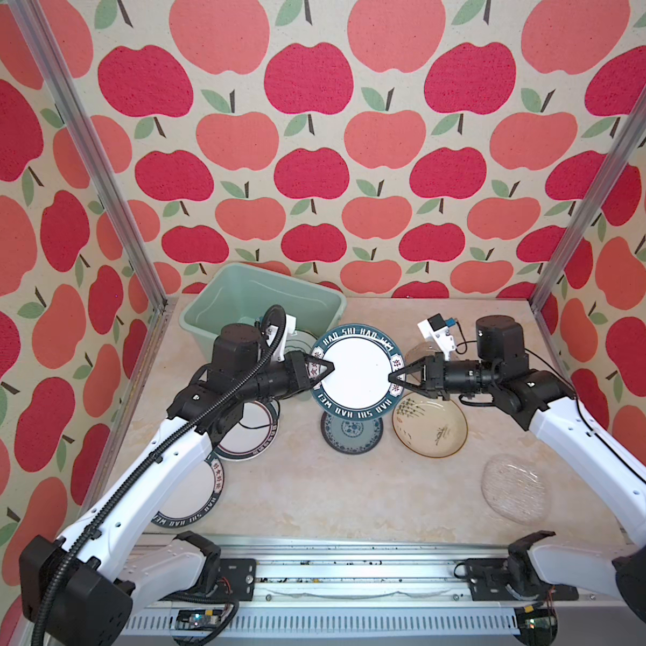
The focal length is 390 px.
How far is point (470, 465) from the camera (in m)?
0.91
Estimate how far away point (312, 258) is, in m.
1.17
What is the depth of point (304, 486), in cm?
87.4
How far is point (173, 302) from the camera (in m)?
1.26
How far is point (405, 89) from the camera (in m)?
0.84
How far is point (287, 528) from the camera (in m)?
0.82
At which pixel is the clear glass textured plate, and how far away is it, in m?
(517, 489), 0.870 m
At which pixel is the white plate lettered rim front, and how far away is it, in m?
(202, 491), 0.846 m
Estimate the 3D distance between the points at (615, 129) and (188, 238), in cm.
106.8
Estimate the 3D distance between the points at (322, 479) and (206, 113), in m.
0.85
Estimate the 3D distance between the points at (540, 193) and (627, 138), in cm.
19.4
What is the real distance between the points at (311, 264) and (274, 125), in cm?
39.6
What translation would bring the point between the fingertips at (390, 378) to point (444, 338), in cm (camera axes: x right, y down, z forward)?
9.5, -7.4, -1.8
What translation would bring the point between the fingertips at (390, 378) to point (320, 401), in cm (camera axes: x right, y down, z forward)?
-12.6, 3.5, -3.6
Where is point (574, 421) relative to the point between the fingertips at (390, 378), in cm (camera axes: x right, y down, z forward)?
20.5, 3.3, -20.8
